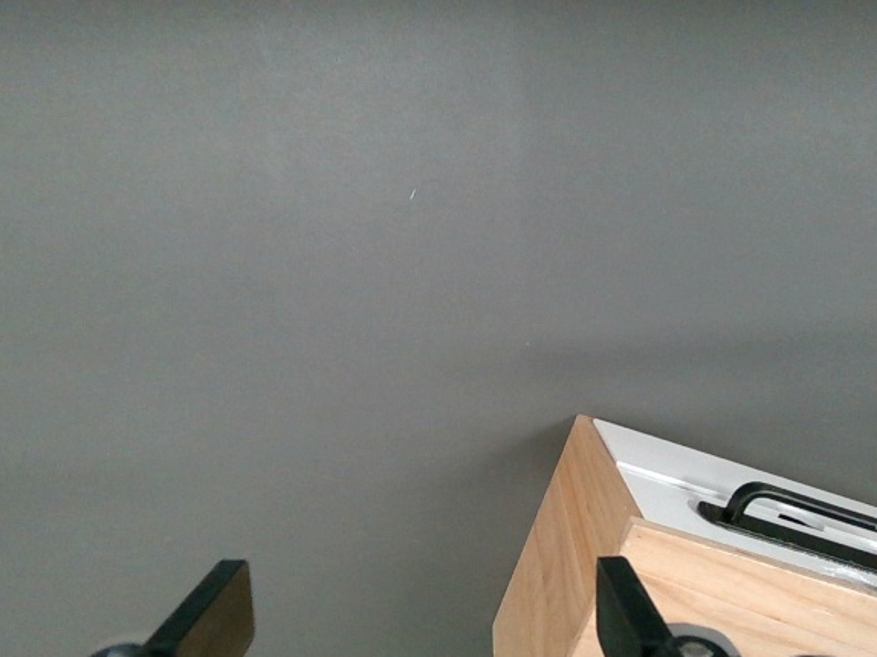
- In gripper-forward terms, how far away is the handle at (x=841, y=511) from the tips? Reply in plain English.
- Counting only the direction the gripper points, the handle at (x=841, y=511) is ahead of the jaw tips by 25.0 centimeters.
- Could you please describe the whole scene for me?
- A plain grey surface fills most of the view. At the lower right is a light wooden box-like object with a white panel and a black handle, and the dark tips of a gripper reach in from the bottom edge.
- The handle at (x=841, y=511), left of the hand or right of it? Reply in plain English.
- Aligning the TCP with the handle at (x=841, y=511) requires a shift to the right.
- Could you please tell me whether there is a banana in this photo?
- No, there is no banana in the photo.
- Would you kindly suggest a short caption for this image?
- Wooden box on a grey surface
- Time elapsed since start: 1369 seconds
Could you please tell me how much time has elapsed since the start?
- 1369 seconds
